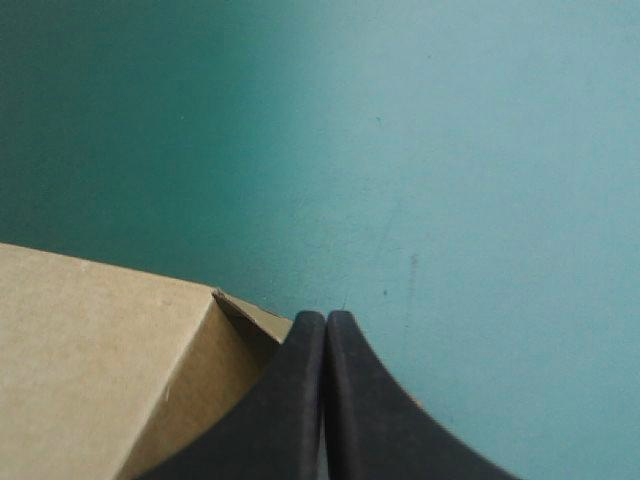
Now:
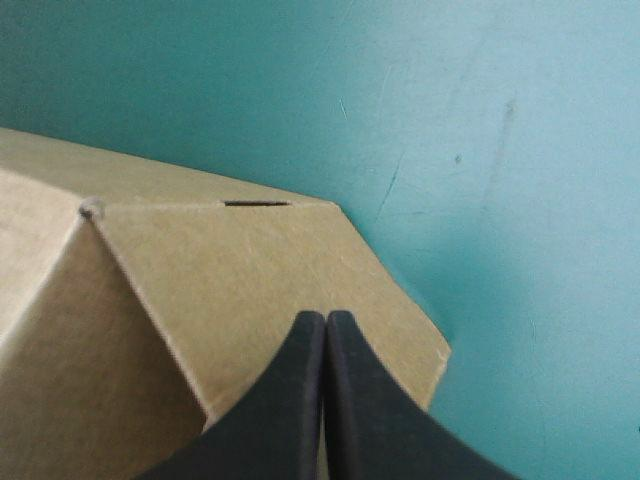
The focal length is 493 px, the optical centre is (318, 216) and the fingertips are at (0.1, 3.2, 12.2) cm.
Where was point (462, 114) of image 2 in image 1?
[385, 263]
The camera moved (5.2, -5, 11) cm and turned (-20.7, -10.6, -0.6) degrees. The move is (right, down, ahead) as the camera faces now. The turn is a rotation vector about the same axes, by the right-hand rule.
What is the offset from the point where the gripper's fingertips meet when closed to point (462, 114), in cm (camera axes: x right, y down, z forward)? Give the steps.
Same point in image 1: (385, 263)
Lens distortion: small
Corrected for the turn = (385, 263) rotated by (20.7, 10.6, 0.6) degrees = (487, 80)
Parallax in y = 80 − 114 = -34 px
Pixels from centre = 80 − 216 = -136 px
Depth = (focal length × move down − pixels from centre × move ahead) / parallax = (493 × (-5) − (-136) × 11) / (-34) = (-2465 − (-1496)) / (-34) = -969 / (-34) = 28.5 cm
Right of the camera = (x − centre x) × depth / focal length = (462 − 318) × 28.5 / 493 = 8.3 cm
Down from the camera = (y − centre y) × depth / focal length = (114 − 216) × 28.5 / 493 = -5.9 cm
Offset = (right, down, depth) − fingertips = (8.3, -5.9, 28.5) − (0.1, 3.2, 12.2) = (8.2, -9.1, 16.3) cm
Between the fingers? no
